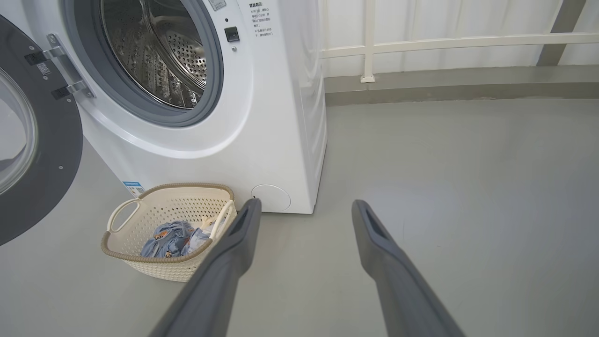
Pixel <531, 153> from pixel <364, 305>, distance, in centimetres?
70.3
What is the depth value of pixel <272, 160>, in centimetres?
50.6
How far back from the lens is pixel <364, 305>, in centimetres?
43.4
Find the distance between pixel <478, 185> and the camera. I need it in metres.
0.618
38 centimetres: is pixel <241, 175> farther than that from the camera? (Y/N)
Y.
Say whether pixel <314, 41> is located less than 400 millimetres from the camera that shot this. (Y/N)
N.
